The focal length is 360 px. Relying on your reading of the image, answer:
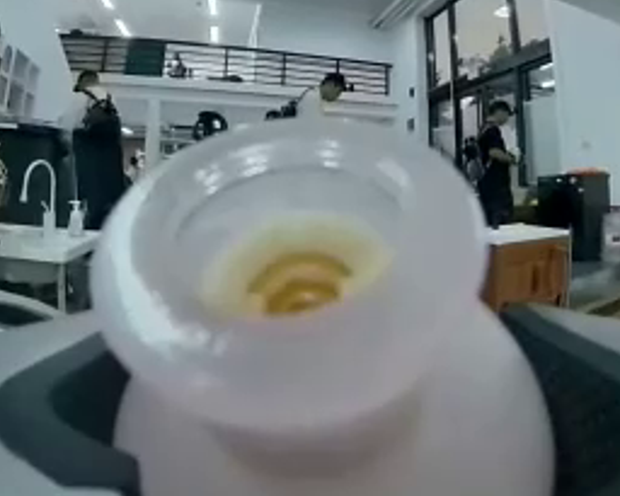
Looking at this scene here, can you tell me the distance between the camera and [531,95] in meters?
4.346

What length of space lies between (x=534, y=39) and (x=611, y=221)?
121.13 inches

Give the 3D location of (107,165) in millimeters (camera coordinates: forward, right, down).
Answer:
(2021, -1218, -428)

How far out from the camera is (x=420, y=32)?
671.2 cm

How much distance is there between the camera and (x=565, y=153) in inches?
143.57

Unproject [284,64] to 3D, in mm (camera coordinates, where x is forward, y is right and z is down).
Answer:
(7201, -625, -3950)

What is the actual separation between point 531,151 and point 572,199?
1.922m

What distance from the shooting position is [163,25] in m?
6.752

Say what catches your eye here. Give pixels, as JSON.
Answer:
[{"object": "container", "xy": [306, 451]}]

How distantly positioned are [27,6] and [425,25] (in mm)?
7349

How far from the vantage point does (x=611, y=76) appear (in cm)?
280.3

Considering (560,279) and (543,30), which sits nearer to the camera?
(560,279)

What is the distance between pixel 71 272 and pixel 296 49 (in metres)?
7.299

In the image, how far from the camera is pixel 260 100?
7.288m

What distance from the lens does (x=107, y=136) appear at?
6.525 ft

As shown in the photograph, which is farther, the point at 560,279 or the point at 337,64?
the point at 337,64

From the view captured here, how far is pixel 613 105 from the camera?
113.42 inches

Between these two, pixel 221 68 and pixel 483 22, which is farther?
pixel 221 68
